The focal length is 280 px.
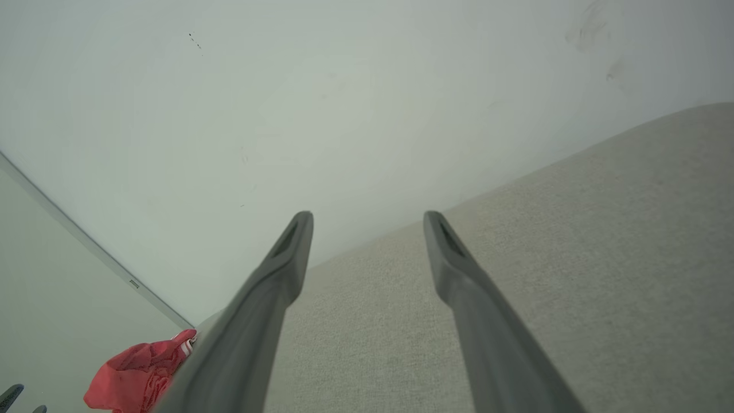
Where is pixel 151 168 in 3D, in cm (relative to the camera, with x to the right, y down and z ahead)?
(-57.5, -9.4, 74.2)

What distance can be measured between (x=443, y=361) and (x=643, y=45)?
62.2 cm

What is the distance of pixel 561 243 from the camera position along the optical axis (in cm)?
27.2

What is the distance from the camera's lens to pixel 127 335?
0.902 meters

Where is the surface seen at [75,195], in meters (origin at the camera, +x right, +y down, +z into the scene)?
(-0.904, -0.025, 0.838)

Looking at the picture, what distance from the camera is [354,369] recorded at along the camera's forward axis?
0.943 ft

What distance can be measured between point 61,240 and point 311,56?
3.353ft

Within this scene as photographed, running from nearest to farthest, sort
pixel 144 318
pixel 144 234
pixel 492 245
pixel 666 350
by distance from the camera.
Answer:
pixel 666 350, pixel 492 245, pixel 144 234, pixel 144 318

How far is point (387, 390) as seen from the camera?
0.248 meters

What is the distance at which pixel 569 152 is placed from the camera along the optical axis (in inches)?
21.99

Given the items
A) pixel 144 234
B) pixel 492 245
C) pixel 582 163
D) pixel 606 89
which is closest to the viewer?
pixel 492 245

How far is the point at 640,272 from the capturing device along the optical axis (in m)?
0.209

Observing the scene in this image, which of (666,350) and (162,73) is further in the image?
(162,73)

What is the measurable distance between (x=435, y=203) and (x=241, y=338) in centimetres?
62.3

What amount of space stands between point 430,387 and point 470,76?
1.678 ft

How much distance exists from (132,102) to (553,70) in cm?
91.7

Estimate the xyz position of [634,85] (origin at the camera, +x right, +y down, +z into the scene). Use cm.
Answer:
(48.9, -21.6, 48.7)

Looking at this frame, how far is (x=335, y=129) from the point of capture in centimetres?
61.3

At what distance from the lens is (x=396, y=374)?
0.839 ft

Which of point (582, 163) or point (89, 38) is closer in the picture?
point (582, 163)

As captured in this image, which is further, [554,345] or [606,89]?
[606,89]

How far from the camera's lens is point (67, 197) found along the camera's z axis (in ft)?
2.777

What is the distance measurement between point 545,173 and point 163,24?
769 millimetres
